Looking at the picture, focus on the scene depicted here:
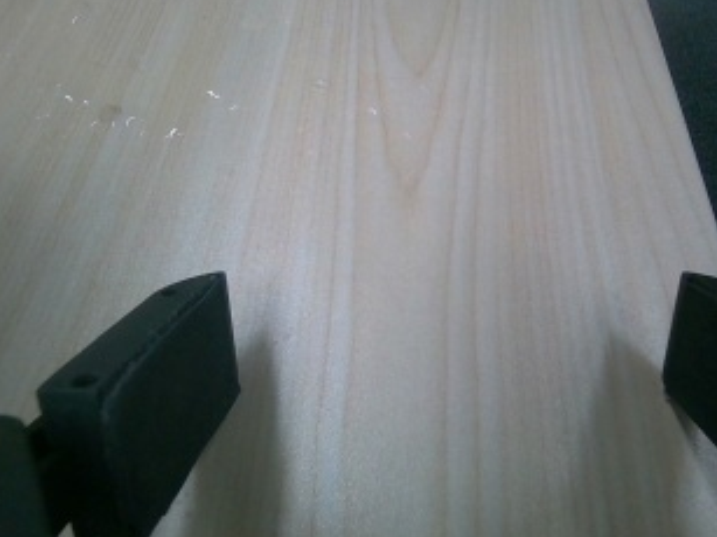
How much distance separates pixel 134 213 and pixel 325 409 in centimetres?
6.6

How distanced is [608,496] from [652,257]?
5.5cm

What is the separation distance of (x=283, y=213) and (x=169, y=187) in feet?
0.10

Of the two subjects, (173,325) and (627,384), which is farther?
(627,384)

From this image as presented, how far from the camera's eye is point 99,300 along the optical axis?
0.376 feet

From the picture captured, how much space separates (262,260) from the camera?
117 mm

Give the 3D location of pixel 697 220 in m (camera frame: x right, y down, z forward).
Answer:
(0.083, -0.012, 0.117)

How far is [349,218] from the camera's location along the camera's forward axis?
121 millimetres

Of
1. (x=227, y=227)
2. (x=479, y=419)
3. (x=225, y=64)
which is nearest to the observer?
(x=479, y=419)

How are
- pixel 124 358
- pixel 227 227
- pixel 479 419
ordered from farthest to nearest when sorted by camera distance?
pixel 227 227 > pixel 479 419 > pixel 124 358

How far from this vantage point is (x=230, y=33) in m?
0.15

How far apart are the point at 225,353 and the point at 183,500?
0.099 feet

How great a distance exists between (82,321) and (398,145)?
0.272 ft

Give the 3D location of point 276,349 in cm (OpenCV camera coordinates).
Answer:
(-1.7, 1.7, 10.7)

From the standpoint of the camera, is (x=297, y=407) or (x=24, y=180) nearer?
(x=297, y=407)

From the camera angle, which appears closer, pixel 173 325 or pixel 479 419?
pixel 173 325

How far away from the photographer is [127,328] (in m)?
0.07

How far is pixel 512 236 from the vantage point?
0.12 m

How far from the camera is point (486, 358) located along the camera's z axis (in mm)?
104

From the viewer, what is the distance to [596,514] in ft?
0.29

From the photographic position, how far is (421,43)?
14.9cm

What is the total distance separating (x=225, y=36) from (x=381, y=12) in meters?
0.05

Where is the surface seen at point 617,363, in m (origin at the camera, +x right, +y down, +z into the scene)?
(0.054, 0.020, 0.102)
